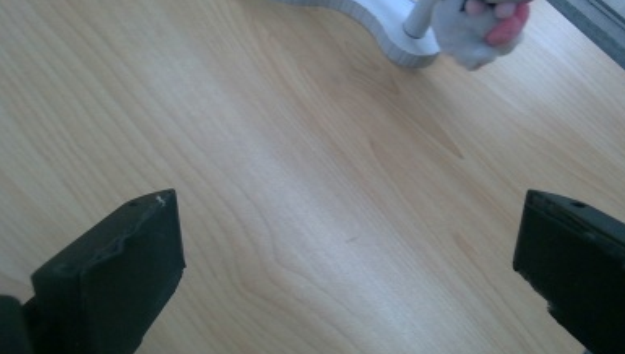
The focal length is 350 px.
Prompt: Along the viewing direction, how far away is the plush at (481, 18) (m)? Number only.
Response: 0.201

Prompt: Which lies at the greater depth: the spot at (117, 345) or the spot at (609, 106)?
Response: spot at (609, 106)

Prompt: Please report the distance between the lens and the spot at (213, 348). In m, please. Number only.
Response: 0.202

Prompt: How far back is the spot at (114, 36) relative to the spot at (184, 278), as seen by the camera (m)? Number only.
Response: 0.045

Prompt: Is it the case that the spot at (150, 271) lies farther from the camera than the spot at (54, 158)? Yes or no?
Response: no

